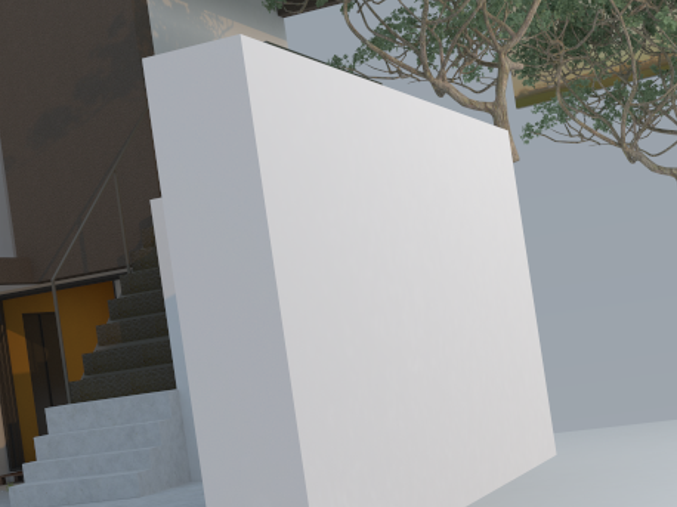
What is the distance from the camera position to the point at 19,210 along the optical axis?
1345 centimetres

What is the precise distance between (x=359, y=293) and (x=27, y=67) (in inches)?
318

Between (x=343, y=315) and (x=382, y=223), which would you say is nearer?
(x=343, y=315)

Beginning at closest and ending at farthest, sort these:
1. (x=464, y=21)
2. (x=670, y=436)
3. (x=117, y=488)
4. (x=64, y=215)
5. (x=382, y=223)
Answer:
(x=382, y=223) < (x=117, y=488) < (x=464, y=21) < (x=64, y=215) < (x=670, y=436)

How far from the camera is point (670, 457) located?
13.4 m

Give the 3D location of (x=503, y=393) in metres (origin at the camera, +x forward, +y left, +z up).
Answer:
(8.28, -1.05, -0.90)

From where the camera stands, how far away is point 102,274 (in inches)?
535

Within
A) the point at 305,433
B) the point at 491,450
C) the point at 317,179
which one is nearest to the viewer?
the point at 305,433

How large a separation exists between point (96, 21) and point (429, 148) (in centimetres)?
638

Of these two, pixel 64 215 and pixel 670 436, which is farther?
pixel 670 436

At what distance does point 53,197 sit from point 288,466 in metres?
8.40

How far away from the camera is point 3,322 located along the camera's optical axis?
575 inches

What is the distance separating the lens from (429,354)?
23.3 feet

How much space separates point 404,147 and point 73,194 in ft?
21.8

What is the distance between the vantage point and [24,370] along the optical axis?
48.7 ft

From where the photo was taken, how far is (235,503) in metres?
5.56

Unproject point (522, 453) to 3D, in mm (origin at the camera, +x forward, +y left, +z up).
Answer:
(8479, -1207, -1308)

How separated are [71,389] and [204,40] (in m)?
4.89

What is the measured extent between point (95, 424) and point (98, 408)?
0.44 ft

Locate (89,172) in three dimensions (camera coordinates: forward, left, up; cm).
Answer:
(1313, 248, 81)

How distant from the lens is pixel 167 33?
13.5m

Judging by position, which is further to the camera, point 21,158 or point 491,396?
point 21,158

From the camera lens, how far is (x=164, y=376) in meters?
10.5
